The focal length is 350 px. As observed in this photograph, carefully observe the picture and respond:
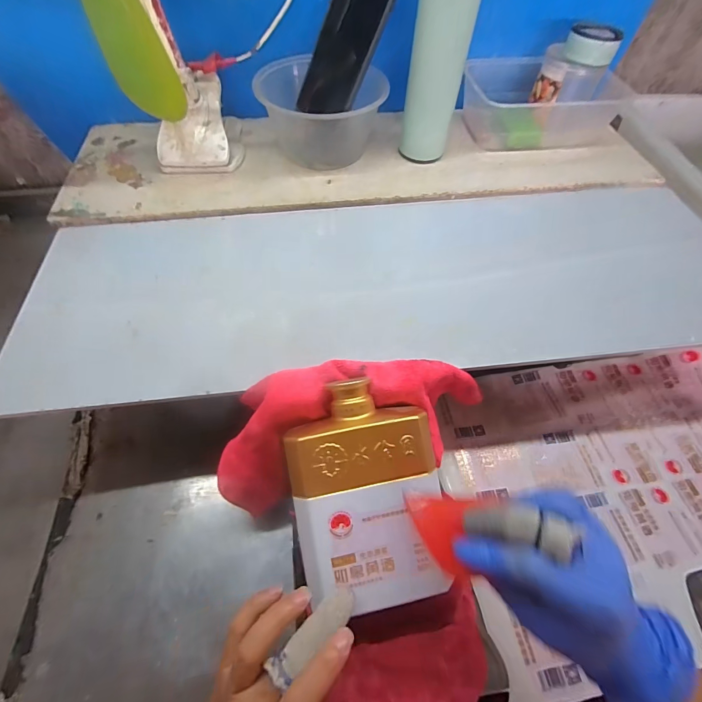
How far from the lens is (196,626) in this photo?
0.320 m

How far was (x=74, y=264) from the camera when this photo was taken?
0.400 metres

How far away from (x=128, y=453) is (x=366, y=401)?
32.0 centimetres

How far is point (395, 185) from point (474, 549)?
1.348ft

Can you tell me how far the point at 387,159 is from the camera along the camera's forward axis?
18.92 inches

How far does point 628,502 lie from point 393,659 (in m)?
0.300

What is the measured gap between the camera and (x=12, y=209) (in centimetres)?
60.9

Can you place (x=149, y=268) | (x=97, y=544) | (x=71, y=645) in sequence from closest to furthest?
(x=71, y=645) < (x=97, y=544) < (x=149, y=268)

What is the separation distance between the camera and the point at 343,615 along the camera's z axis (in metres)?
0.235

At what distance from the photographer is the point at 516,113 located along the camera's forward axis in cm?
51.5

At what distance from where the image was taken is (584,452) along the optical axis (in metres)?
0.409

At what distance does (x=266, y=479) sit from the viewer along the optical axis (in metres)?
0.321

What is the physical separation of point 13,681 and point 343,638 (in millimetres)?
309

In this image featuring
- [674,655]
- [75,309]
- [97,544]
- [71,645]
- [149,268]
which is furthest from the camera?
[149,268]

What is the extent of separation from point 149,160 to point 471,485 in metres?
0.574

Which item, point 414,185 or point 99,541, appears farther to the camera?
point 414,185

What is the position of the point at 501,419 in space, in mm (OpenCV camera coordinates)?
(183, 83, 427)

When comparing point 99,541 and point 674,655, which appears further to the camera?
point 99,541

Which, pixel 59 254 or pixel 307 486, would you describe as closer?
pixel 307 486

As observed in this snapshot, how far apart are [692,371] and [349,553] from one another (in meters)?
0.499

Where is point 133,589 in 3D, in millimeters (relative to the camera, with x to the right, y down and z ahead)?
(-206, 226, 333)

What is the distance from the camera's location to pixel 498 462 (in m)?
0.401

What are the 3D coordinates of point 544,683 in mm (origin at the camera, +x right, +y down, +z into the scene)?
(163, 280, 296)
